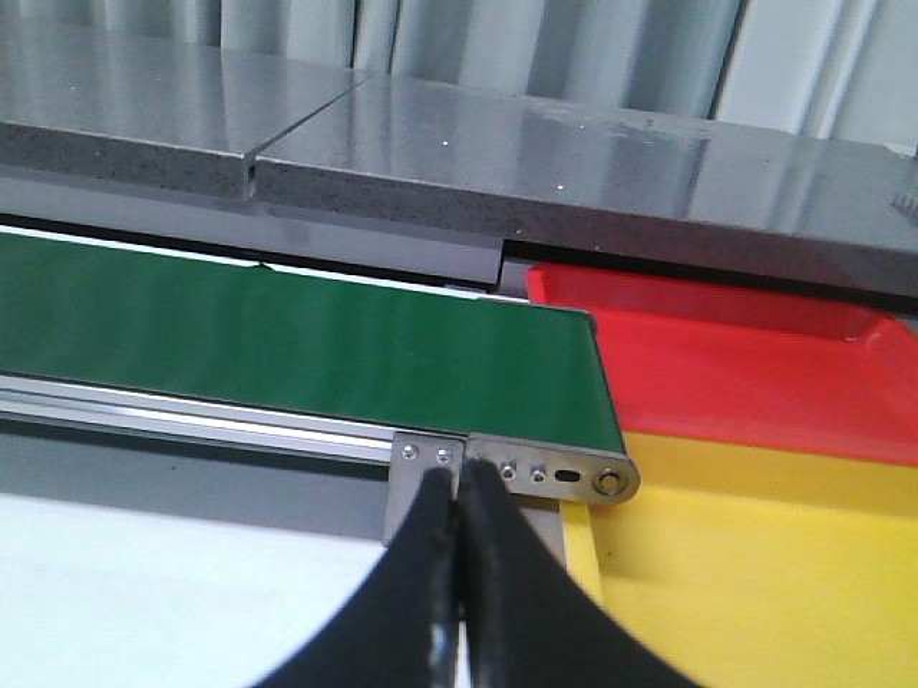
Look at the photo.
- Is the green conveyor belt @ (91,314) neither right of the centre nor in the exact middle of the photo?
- Yes
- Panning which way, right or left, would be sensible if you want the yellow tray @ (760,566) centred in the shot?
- Right
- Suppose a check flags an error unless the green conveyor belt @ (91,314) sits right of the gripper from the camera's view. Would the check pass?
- No
